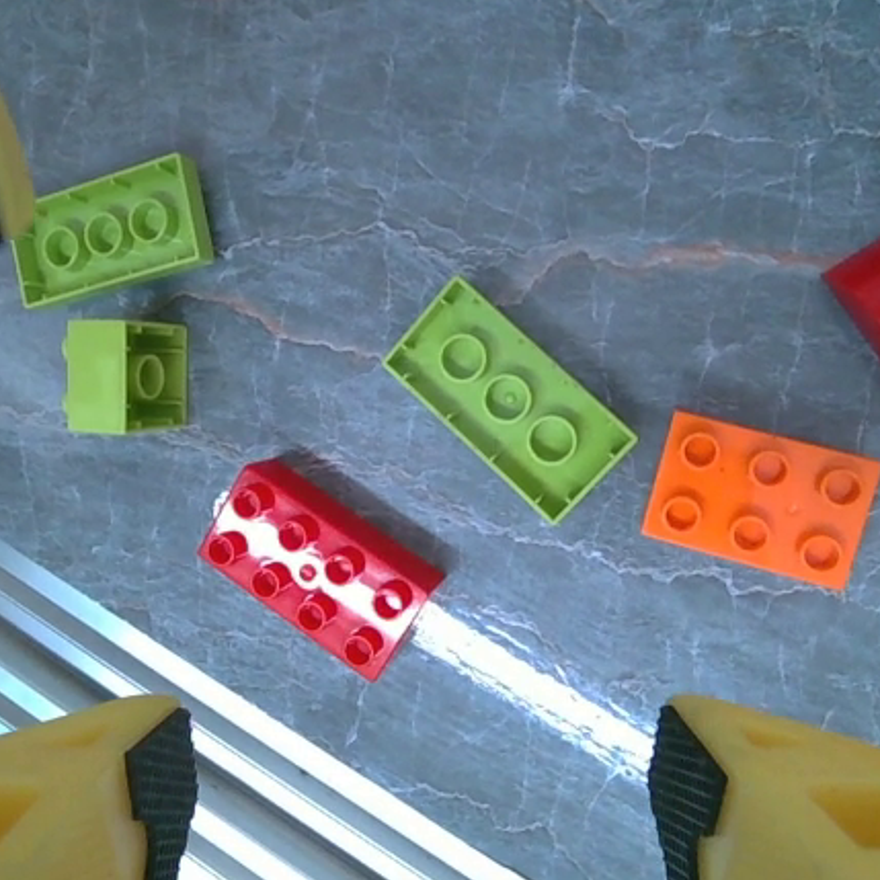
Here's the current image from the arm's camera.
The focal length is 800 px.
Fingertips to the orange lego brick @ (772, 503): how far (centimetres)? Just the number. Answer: 12.7
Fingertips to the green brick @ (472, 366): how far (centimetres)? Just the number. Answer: 13.4
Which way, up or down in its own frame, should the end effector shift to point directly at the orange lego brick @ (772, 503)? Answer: down
